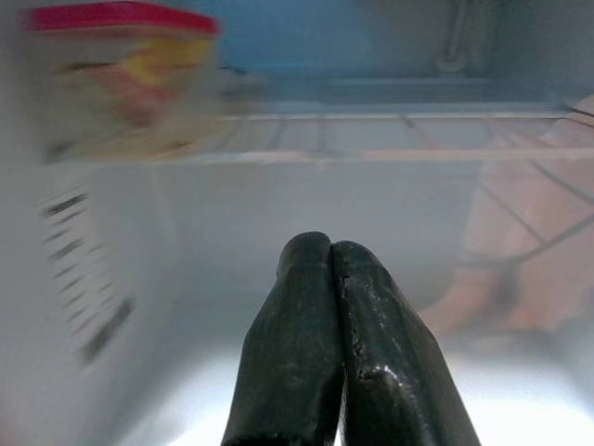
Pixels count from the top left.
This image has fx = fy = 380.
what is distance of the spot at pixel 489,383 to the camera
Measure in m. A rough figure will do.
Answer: 0.29 m
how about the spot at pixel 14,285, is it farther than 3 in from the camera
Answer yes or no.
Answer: Yes
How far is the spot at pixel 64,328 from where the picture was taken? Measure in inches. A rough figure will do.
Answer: 8 in
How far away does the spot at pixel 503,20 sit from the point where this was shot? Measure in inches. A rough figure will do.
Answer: 15 in
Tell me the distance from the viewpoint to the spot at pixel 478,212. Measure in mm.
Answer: 330 mm
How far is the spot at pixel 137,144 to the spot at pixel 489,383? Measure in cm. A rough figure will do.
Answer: 31 cm
